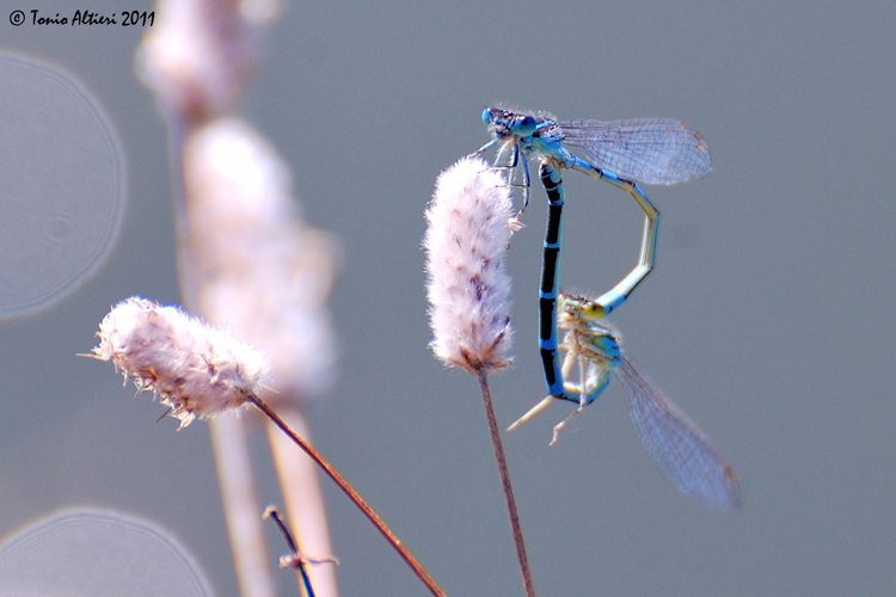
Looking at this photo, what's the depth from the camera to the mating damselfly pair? 86 mm
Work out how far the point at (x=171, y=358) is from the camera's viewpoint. 56 mm
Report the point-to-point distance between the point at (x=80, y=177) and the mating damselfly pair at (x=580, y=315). 70 mm
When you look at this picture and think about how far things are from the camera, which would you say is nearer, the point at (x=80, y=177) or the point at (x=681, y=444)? the point at (x=681, y=444)
